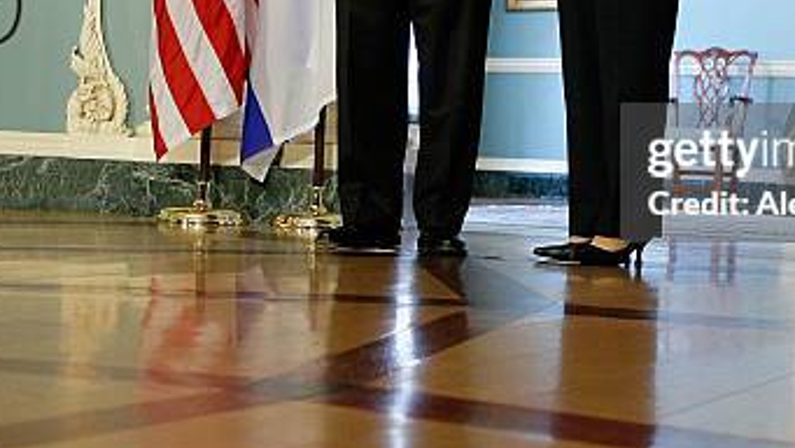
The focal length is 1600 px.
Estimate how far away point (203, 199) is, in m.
4.94
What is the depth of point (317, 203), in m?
4.85
